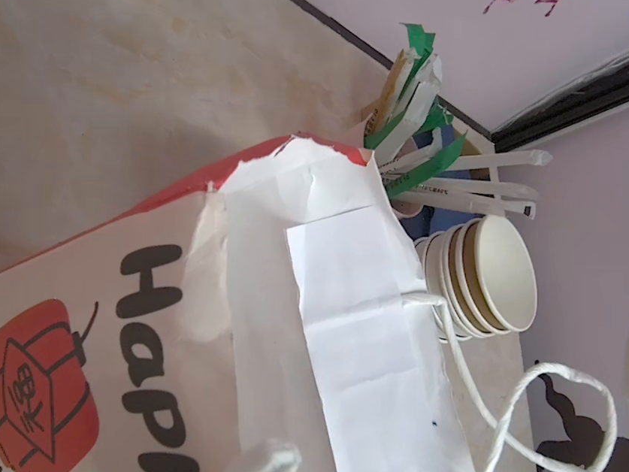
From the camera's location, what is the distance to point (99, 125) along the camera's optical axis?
394 mm

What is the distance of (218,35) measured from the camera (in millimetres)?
523

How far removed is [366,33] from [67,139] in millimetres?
513

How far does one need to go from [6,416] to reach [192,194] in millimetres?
86

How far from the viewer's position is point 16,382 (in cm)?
12.6

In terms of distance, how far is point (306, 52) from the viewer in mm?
625

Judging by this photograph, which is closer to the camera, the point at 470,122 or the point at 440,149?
the point at 440,149

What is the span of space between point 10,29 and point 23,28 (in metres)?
0.010

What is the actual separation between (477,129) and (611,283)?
1.083 feet

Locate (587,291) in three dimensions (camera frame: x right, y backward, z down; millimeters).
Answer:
(423, -868, 88)

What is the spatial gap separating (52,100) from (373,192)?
325 millimetres

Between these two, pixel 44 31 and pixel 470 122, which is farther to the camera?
pixel 470 122

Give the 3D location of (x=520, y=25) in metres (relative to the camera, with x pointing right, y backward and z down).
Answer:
(0.286, -0.802, -0.277)

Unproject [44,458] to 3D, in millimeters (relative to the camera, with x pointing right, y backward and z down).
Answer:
(-70, -119, 54)

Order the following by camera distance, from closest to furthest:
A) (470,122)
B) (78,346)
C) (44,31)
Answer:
(78,346)
(44,31)
(470,122)

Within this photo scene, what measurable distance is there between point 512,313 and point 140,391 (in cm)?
35.5

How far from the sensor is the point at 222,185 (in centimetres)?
10.9

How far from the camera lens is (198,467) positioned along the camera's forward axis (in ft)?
0.311

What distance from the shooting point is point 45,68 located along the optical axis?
372mm

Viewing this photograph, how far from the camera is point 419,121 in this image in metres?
0.379

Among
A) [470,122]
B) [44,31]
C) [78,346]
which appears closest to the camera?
[78,346]

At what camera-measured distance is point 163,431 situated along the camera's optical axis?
0.100m
